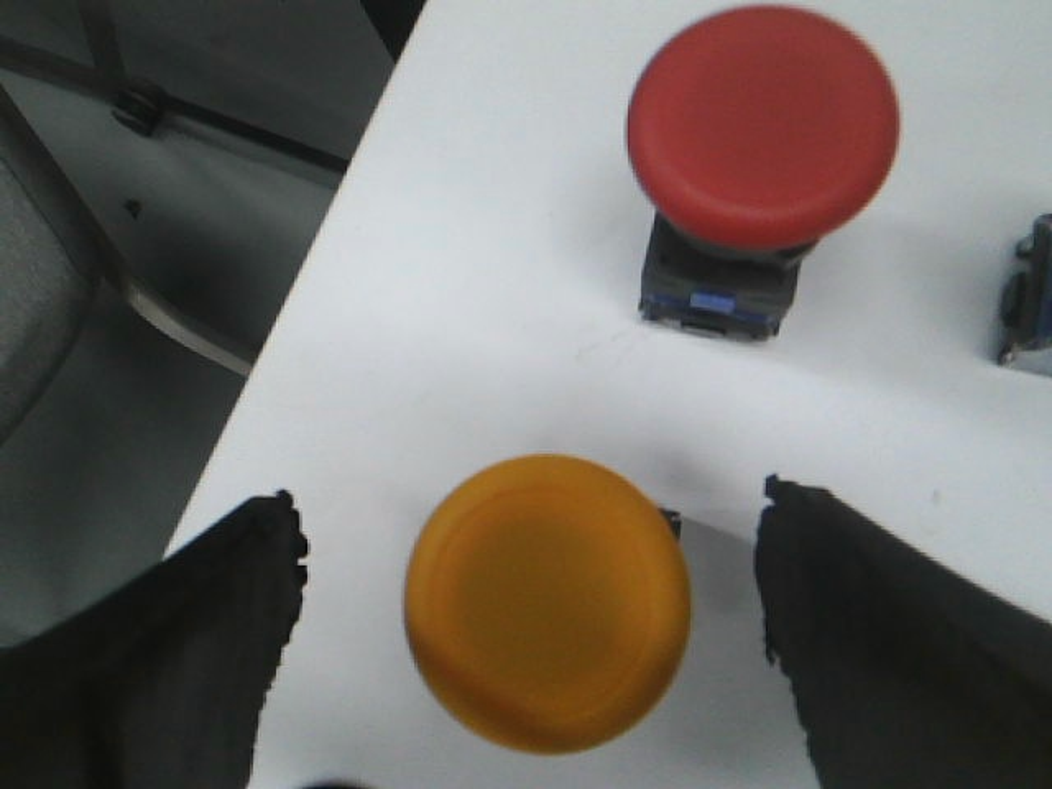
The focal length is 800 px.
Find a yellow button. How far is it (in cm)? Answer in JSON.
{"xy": [549, 590], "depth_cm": 10.5}
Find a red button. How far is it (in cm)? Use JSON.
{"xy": [765, 110], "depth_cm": 11.5}
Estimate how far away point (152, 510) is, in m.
0.995
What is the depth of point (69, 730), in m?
0.063
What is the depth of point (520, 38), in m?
0.207
